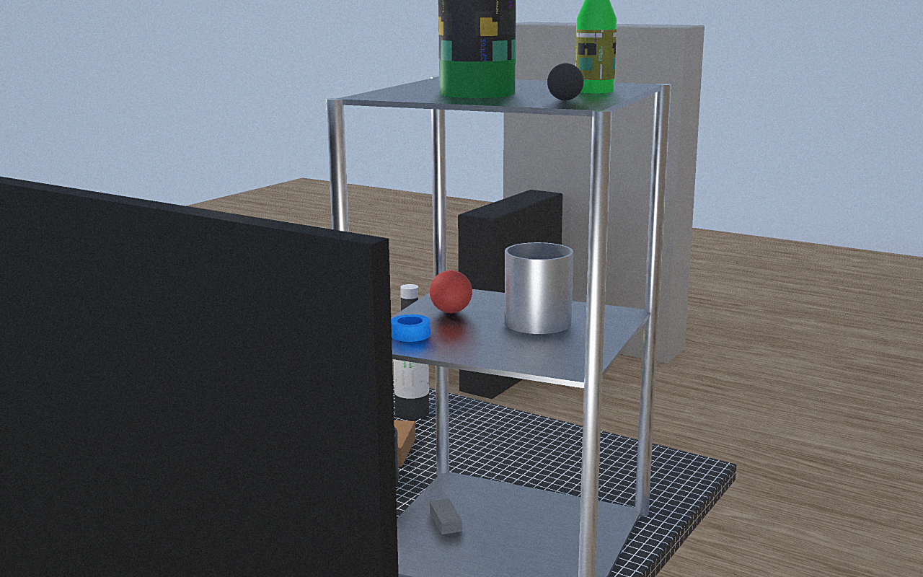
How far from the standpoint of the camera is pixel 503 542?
4.472ft

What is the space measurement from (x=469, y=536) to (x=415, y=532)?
0.244ft

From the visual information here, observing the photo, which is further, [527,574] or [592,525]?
[527,574]

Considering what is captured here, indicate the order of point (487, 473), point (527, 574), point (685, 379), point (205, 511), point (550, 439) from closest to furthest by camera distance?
point (205, 511) → point (527, 574) → point (487, 473) → point (550, 439) → point (685, 379)

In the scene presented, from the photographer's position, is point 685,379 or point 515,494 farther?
point 685,379

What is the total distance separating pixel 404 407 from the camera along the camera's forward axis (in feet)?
5.755

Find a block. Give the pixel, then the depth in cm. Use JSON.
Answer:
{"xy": [445, 516], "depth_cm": 139.6}

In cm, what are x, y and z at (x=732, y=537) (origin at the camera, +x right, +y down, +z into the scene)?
(72.4, 66.4, 271.9)

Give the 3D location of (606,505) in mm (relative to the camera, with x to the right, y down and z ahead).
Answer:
(207, 310, 1456)

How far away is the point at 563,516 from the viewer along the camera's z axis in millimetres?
1429

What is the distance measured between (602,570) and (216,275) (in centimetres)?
72.8

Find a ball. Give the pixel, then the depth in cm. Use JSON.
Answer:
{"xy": [565, 81], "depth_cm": 109.0}

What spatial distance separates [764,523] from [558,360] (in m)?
1.846

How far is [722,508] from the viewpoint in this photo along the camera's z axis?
112.85 inches

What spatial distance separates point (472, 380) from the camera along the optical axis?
11.954ft

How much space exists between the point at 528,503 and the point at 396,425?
0.959 feet

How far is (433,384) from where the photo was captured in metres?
3.761

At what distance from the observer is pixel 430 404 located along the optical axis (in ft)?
5.981

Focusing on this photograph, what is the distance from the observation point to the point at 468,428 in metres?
1.723
